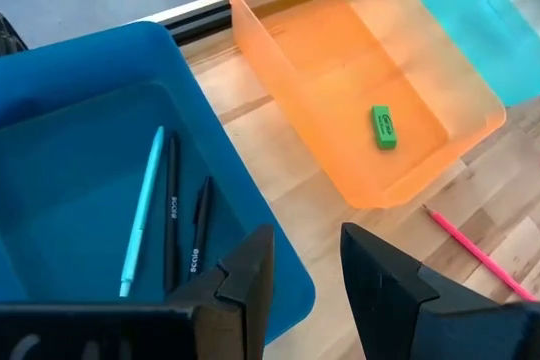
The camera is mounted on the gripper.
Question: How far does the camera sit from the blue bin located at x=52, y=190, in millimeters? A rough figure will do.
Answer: 262

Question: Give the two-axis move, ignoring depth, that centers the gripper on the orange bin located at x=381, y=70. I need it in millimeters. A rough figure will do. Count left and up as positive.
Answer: -107, +50

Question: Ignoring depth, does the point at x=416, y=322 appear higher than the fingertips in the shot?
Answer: no

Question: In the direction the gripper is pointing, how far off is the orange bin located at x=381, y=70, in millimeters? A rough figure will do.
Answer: 317

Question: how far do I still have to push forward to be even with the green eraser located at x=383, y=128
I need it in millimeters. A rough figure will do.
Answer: 258

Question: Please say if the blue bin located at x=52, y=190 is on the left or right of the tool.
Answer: left

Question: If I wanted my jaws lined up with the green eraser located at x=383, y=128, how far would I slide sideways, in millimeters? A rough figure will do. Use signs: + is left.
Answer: -99

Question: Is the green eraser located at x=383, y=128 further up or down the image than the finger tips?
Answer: up

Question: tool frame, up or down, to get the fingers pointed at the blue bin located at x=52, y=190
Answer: down

